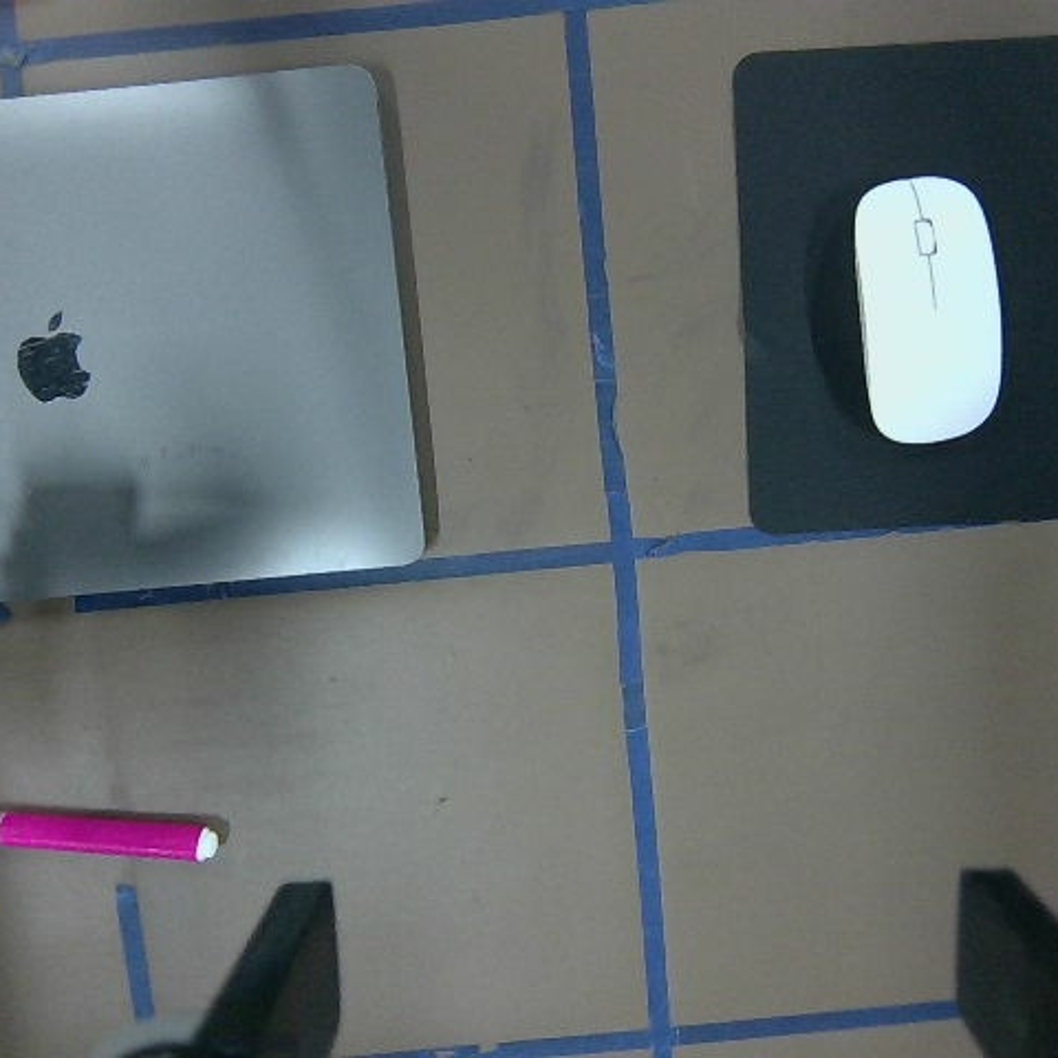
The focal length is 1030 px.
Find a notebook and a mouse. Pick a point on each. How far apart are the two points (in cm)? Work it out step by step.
Notebook: at (139, 331), depth ≈ 44.4 cm
Mouse: at (926, 309), depth ≈ 42.7 cm
Gap in the image plane ≈ 33.5 cm
Depth gap = 44.4 - 42.7 = 1.7 cm
Straight-line distance = sqrt(gap in the image plane^2 + depth gap^2) = sqrt(33.5^2 + 1.7^2) = 33.5 cm
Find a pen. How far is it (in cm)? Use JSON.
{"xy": [73, 838], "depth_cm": 47.0}
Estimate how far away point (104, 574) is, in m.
0.458
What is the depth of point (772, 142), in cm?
44.2
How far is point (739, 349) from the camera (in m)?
0.454
